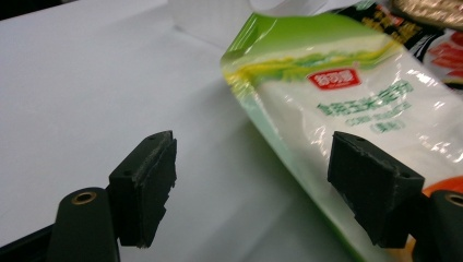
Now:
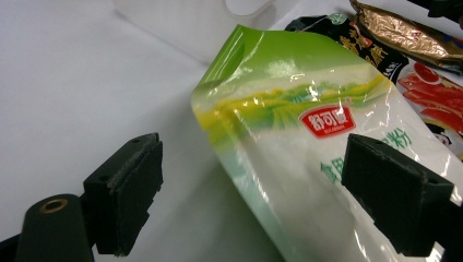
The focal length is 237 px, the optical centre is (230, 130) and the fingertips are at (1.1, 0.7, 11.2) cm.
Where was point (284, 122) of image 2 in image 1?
[292, 79]
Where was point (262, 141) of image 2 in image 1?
[270, 87]
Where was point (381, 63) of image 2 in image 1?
[413, 37]
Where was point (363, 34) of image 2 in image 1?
[394, 14]
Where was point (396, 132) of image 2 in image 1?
[399, 83]
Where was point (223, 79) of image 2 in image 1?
[243, 50]
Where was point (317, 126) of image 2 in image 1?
[322, 82]
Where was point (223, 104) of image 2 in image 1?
[243, 67]
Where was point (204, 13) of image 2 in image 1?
[236, 13]
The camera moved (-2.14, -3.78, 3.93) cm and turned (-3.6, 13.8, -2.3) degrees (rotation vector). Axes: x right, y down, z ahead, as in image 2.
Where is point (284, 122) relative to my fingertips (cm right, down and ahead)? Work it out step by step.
In image 1: (292, 79)
Lens distortion: small
With the camera's turn undone = (292, 79) rotated by (3.6, -13.8, 2.3) degrees = (236, 67)
Shift in y = 67 − 122 = -55 px
Pixels from centre = 67 − 130 = -63 px
Depth = (focal length × move down − pixels from centre × move ahead) / shift = (237 × (-3.78) − (-63) × 3.93) / (-55) = (-895.86 − (-247.59)) / (-55) = -648.27 / (-55) = 11.8 cm
Right of the camera = (x − centre x) × depth / focal length = (284 − 230) × 11.8 / 237 = 2.7 cm
Down from the camera = (y − centre y) × depth / focal length = (122 − 130) × 11.8 / 237 = -0.4 cm
Offset = (right, down, depth) − fingertips = (2.7, -0.4, 11.8) − (1.1, 0.7, 11.2) = (1.6, -1.1, 0.6) cm
Between the fingers? maybe
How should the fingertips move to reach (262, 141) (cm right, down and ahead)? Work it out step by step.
In image 1: (270, 87)
Lens distortion: small
With the camera's turn undone = (270, 87) rotated by (3.6, -13.8, 2.3) degrees = (215, 72)
Shift in y = 72 − 141 = -69 px
Pixels from centre = 72 − 130 = -58 px
Depth = (focal length × move down − pixels from centre × move ahead) / shift = (237 × (-3.78) − (-58) × 3.93) / (-69) = (-895.86 − (-227.94)) / (-69) = -667.92 / (-69) = 9.7 cm
Right of the camera = (x − centre x) × depth / focal length = (262 − 230) × 9.7 / 237 = 1.3 cm
Down from the camera = (y − centre y) × depth / focal length = (141 − 130) × 9.7 / 237 = 0.5 cm
Offset = (right, down, depth) − fingertips = (1.3, 0.5, 9.7) − (1.1, 0.7, 11.2) = (0.2, -0.2, -1.5) cm
Between the fingers? yes
